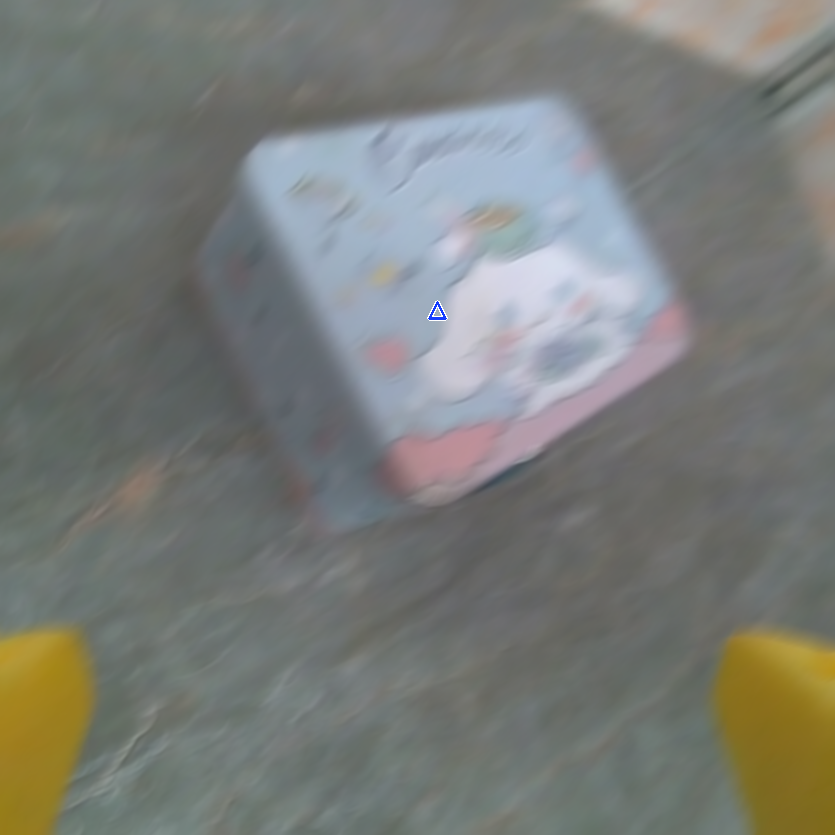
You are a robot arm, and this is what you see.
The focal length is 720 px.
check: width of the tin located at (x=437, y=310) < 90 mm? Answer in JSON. {"answer": false}
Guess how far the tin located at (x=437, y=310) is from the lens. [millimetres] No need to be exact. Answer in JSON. {"answer_mm": 241}
